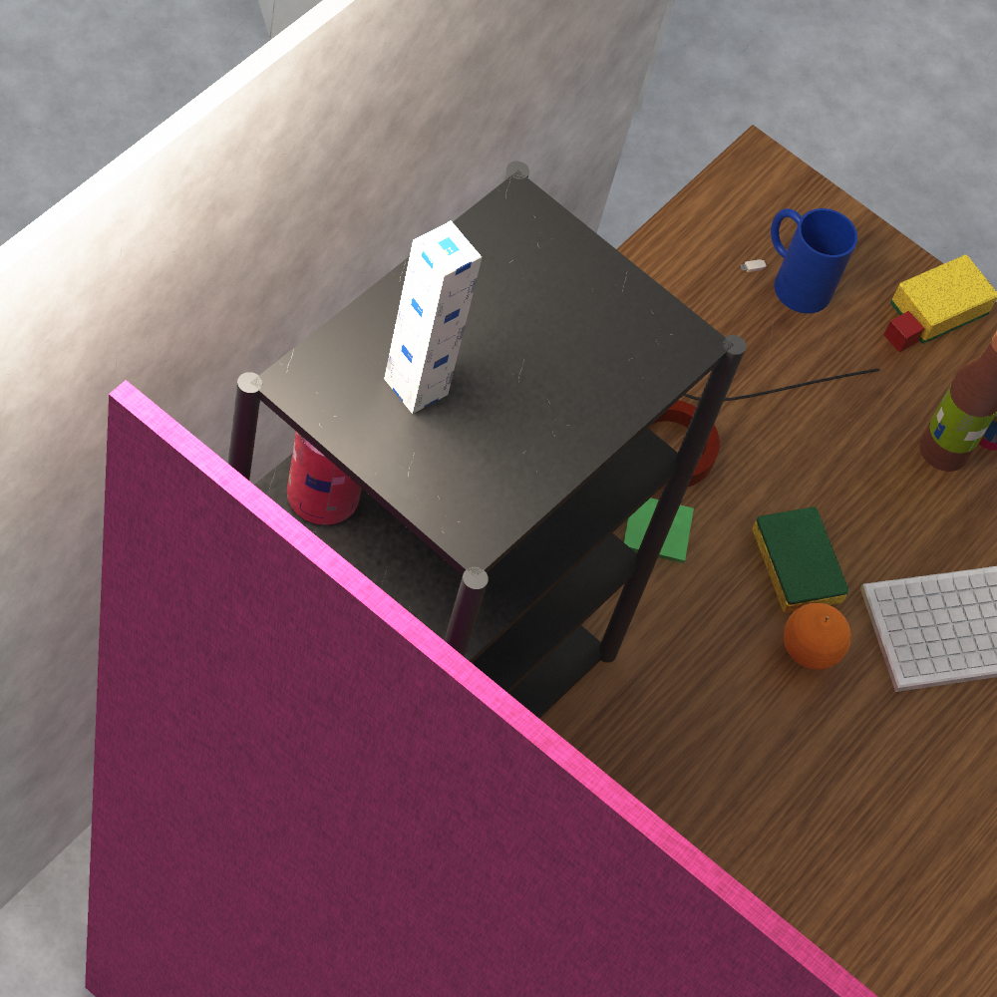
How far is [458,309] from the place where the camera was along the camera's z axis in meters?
1.983

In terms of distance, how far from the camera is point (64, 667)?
2.858m

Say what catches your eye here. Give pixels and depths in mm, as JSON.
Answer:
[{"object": "block", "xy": [903, 331], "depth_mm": 2923}, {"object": "box", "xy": [432, 316], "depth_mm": 1969}]

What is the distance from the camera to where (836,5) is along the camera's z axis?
14.243ft

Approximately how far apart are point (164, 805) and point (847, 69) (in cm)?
220.3

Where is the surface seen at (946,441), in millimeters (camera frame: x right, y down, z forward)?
(509, -65, 2819)

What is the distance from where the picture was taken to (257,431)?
287.2cm

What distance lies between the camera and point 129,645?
2.365 metres

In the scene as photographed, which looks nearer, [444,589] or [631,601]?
[444,589]

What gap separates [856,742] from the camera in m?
2.661

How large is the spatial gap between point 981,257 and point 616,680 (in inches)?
66.71

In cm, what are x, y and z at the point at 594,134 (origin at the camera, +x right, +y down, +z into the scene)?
(12.3, -46.6, 317.5)

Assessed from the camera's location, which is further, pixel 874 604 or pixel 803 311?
pixel 803 311

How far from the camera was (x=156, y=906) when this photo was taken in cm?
281.3

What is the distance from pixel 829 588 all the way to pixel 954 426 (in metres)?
0.245

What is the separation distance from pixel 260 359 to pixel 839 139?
5.689 feet

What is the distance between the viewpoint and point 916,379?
292.7 cm

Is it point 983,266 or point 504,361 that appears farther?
point 983,266
